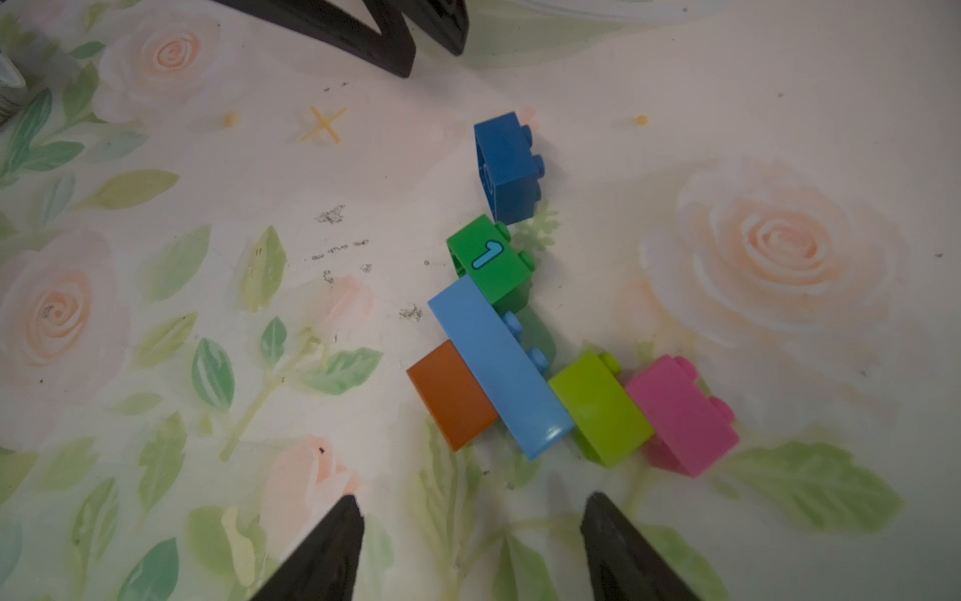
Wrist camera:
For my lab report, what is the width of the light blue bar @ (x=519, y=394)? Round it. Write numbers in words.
Two centimetres

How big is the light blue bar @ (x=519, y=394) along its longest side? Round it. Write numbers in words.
Six centimetres

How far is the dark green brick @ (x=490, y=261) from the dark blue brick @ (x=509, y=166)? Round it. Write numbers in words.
Four centimetres

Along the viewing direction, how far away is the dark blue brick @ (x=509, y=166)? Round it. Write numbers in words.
Fourteen centimetres

